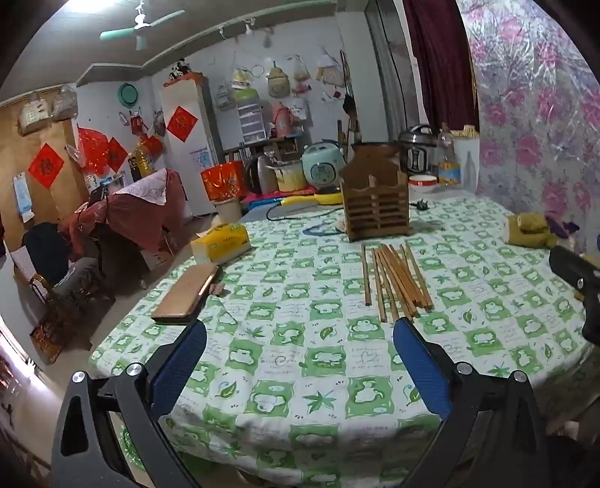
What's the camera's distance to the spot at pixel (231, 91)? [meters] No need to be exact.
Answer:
Approximately 2.1 m.
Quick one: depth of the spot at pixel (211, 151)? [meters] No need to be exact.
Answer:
Approximately 2.2 m.
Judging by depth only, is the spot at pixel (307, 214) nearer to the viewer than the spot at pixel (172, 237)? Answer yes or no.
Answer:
Yes.
